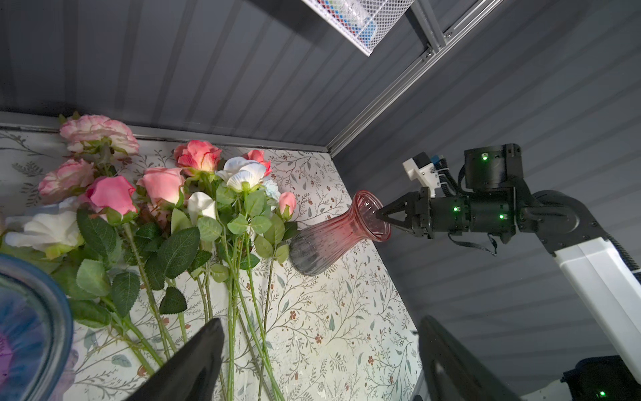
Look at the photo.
Operator: Rejecting the object shown higher in the frame, which of the vase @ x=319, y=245 or the pink rose @ x=197, y=156 would be chosen? Answer in JSON.
Robot: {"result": "the vase"}
Operator: Which sits closer to the frame's left border: the pink rose @ x=197, y=156 or the vase? Answer in JSON.
Robot: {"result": "the pink rose"}
Operator: Going left to right through the image, is the vase the first of the vase and the pink rose @ x=197, y=156 you would count? Answer in JSON.
Robot: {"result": "no"}
